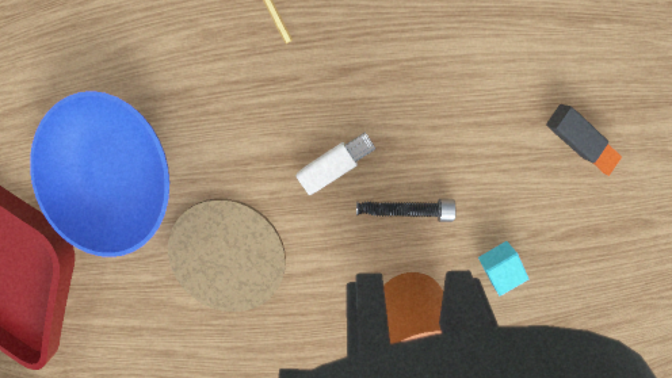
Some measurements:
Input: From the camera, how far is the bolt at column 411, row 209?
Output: Roughly 27.9 cm.
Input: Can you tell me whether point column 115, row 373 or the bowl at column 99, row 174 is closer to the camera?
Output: The bowl at column 99, row 174 is closer.
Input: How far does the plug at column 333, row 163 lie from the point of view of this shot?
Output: The depth is 27.1 cm.
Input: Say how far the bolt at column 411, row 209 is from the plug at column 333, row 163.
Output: Best guess: 5.7 cm.
